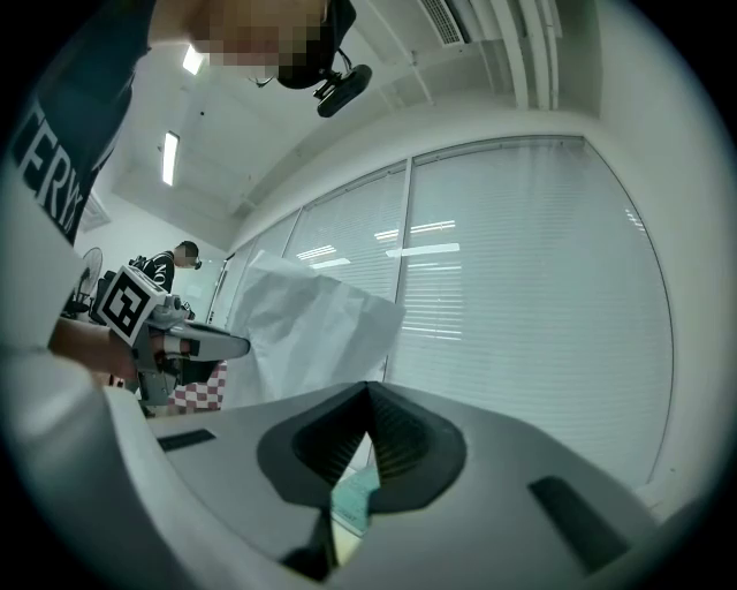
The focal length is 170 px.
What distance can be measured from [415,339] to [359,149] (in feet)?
5.312

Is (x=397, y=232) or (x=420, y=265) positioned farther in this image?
(x=397, y=232)

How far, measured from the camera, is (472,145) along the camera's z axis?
689mm

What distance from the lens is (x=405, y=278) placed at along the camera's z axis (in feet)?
2.266

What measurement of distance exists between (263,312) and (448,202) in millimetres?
819

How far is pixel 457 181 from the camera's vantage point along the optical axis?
2.283 feet

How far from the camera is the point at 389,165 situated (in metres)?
0.955

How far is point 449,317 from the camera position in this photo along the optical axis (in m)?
0.550

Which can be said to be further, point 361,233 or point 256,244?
point 256,244

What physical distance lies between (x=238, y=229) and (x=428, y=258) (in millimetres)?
4046

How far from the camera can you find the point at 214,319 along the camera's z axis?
84.25 inches

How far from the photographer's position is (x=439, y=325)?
1.842ft

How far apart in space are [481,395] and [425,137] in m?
1.416

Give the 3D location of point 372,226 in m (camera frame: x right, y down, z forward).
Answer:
(0.016, -0.361, 0.888)

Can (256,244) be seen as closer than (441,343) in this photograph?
No

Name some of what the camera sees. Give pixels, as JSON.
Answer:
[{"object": "sheet", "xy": [305, 335]}]

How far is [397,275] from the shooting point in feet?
2.314

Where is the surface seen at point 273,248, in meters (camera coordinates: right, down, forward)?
(-0.926, -0.444, 1.526)
